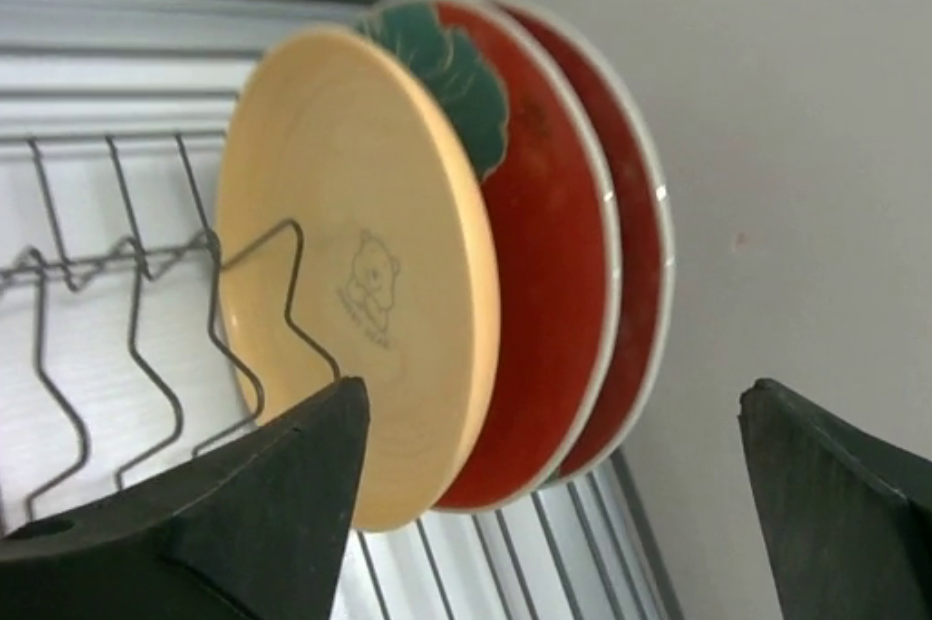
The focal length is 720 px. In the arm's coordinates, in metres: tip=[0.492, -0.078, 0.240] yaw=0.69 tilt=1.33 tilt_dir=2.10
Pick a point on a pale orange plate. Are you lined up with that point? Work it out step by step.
Pale orange plate: at (356, 281)
Going straight down, the gripper lands at: (271, 521)
Gap right in the image ≈ -0.007 m (measured parallel to the ground, though from here the point appears right of the landing spot)
Gap up in the image ≈ 0.077 m
Image right, in the arm's axes = (cos(yaw), sin(yaw)) = (cos(0.69), sin(0.69)) = (0.771, 0.637)
Image up, in the arm's axes = (-sin(yaw), cos(yaw)) = (-0.637, 0.771)
Move = gap right × image right + gap up × image up = -0.007 × (0.771, 0.637) + 0.077 × (-0.637, 0.771) = (-0.054, 0.055) m
New position = tip + move = (0.492, -0.078) + (-0.054, 0.055) = (0.438, -0.023) m
Length of the move = √((-0.054)² + 0.055²) = 0.077 m
Lined up (within 0.02 m)? 0.077 ≥ 0.02, so no
